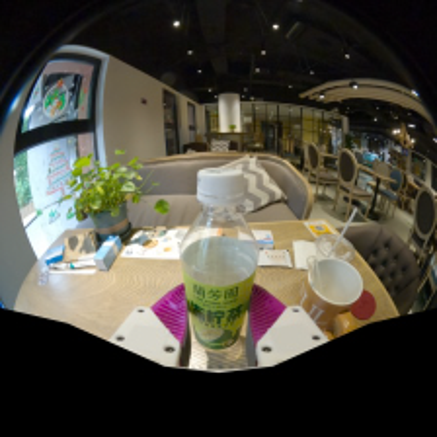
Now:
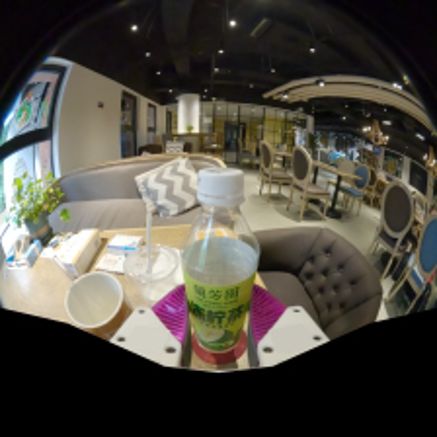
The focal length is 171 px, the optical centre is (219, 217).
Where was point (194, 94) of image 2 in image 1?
[233, 94]
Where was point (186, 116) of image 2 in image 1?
[227, 115]
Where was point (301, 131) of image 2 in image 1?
[336, 131]
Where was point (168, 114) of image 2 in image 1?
[207, 112]
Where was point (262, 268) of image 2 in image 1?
hidden
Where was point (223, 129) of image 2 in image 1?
[260, 128]
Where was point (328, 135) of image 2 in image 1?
[361, 135]
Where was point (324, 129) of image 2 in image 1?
[357, 130]
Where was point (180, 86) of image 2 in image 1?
[218, 85]
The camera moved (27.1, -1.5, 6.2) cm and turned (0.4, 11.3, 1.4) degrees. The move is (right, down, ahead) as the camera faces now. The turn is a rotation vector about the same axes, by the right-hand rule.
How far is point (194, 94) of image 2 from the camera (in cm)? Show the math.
Match in image 1: (233, 94)
Lens distortion: too large to triangulate
Estimated depth ≈ 403.1 cm
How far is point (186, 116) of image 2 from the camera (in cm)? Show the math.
Match in image 1: (227, 115)
Lens distortion: too large to triangulate
Estimated depth ≈ 427.8 cm
